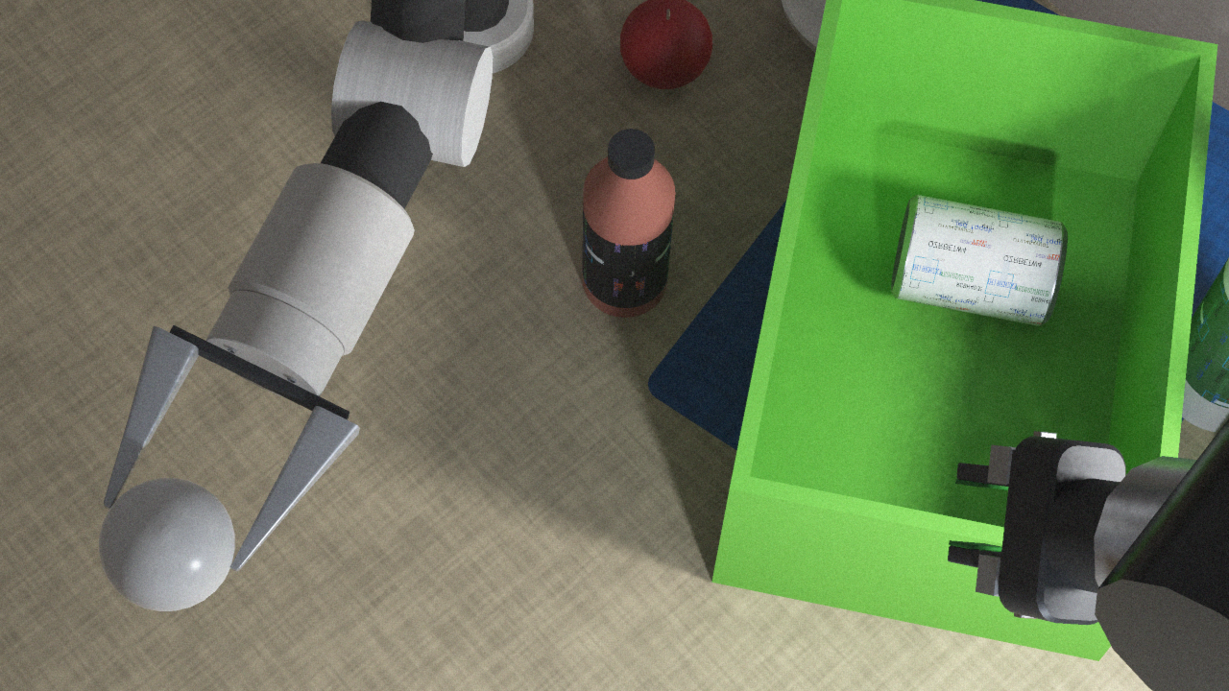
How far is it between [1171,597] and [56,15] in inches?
41.27

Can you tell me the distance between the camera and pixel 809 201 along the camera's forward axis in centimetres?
149.5

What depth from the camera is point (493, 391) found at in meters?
1.429

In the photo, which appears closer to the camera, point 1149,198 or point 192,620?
point 192,620

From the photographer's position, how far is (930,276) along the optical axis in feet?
4.611

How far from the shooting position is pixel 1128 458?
1331 millimetres

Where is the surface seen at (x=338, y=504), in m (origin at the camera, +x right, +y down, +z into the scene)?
(-0.187, 0.108, 1.390)

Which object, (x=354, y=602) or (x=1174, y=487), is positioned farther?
(x=354, y=602)

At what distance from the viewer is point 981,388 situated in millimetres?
1433

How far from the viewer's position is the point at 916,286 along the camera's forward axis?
4.635 feet

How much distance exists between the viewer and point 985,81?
1434mm

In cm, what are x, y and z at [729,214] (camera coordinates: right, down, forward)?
(8.4, -9.5, 149.3)

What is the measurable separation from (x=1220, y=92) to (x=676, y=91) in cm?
78.9

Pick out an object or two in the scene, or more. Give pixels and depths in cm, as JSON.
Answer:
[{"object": "bottle", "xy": [627, 226], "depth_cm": 133.9}, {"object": "can", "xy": [979, 260], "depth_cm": 139.8}]

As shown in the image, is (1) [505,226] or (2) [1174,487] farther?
(1) [505,226]

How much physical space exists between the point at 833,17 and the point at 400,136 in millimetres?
395

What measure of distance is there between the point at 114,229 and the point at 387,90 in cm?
46.1

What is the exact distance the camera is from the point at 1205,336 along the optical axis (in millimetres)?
1348
